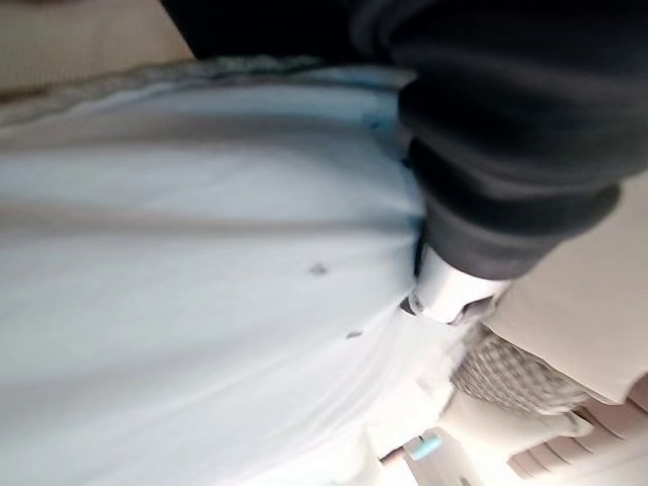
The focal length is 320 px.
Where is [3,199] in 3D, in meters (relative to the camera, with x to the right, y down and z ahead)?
(-0.141, -0.026, 0.135)

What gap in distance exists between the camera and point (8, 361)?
144mm

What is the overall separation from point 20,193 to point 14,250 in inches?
0.98

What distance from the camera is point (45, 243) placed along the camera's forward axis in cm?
14.0

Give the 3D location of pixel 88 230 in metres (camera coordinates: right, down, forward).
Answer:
(-0.111, -0.014, 0.146)

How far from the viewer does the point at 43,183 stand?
0.139 m

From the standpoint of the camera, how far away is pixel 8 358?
14.4 cm

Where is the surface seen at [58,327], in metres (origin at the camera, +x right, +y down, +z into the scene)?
(-0.130, 0.032, 0.151)

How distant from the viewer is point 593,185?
0.137m

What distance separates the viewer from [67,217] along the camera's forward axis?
5.65 inches

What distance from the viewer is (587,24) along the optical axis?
0.318 ft

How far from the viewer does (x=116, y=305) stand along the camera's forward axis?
159mm

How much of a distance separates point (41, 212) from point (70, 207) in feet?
0.037

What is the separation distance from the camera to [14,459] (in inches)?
5.97
